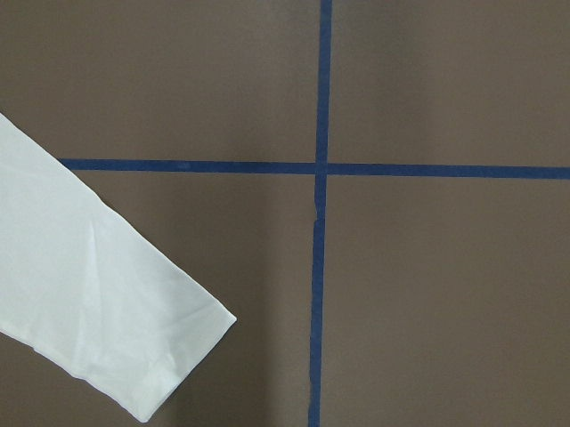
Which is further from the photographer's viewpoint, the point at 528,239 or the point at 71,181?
the point at 71,181

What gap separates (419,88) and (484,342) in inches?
8.68

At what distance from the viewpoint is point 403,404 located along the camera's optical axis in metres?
0.347

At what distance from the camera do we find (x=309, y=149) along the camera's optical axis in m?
0.355

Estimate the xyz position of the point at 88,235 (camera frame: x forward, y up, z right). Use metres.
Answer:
(0.366, -0.021, -0.175)

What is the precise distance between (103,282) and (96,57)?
20.1cm

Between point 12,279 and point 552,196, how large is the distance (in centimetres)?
47.4

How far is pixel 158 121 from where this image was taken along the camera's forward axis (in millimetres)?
364

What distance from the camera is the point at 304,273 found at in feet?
1.159

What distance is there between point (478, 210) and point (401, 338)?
126 mm

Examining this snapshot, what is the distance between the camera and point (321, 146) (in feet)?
1.161

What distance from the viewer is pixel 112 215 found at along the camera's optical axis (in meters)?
0.364

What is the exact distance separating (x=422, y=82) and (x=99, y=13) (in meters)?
0.292

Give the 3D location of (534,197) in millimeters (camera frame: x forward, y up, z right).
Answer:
(342, 12, 207)

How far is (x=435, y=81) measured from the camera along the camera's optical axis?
348 mm

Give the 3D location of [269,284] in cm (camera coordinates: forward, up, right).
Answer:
(35.5, -6.2, -1.4)

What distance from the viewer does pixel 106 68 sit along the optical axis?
0.368 m

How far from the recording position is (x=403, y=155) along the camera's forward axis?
1.146 feet

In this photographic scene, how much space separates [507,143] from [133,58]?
1.088 feet
